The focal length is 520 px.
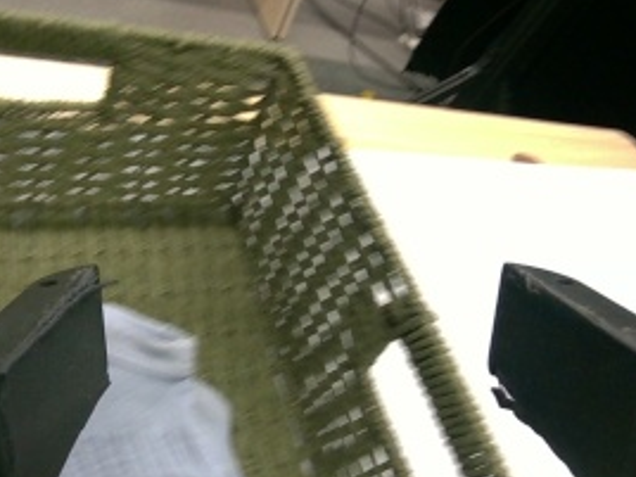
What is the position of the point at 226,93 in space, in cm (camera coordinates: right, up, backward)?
(-4.7, 7.4, -26.2)

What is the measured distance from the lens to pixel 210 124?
274 mm

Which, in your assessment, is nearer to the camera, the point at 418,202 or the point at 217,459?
the point at 217,459

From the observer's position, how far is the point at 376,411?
0.689 feet

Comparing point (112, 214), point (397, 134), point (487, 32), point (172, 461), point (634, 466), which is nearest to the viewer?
point (634, 466)

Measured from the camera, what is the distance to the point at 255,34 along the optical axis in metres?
1.799

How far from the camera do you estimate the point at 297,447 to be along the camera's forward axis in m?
0.254

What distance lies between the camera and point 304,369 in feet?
0.833

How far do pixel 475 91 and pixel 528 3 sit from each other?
260mm

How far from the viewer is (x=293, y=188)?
254 mm

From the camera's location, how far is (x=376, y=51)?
2.041m

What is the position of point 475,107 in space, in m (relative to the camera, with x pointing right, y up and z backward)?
(0.470, 0.393, -1.628)

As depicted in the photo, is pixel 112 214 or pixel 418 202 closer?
pixel 112 214

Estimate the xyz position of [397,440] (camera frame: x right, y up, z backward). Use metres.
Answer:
(0.031, -0.080, -0.206)

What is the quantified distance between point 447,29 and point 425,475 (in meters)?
1.523

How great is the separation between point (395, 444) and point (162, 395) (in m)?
0.093

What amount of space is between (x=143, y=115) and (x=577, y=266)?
0.390 m

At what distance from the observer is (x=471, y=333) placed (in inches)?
14.37

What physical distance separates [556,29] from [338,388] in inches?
58.58

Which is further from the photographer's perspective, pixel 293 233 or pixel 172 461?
pixel 293 233

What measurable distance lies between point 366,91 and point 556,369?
182.4cm

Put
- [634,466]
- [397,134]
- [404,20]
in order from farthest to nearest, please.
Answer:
[404,20] > [397,134] > [634,466]

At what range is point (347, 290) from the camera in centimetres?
22.0
